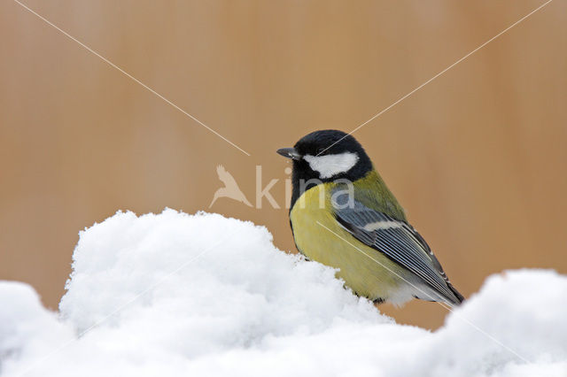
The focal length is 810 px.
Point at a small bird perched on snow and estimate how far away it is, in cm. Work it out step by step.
Position in the image: (359, 224)
Opposite edges: (295, 144), (451, 305)
Span in pixels = √((451 - 295)² + (305 - 144)²) = 224 px
Physical span ≈ 9.7 cm
Distance from the camera = focal length × physical span / span in pixels = 810 × 9.7 / 224 = 35.1 cm
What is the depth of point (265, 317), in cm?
21.2
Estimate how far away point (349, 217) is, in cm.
35.1
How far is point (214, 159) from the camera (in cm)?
40.8
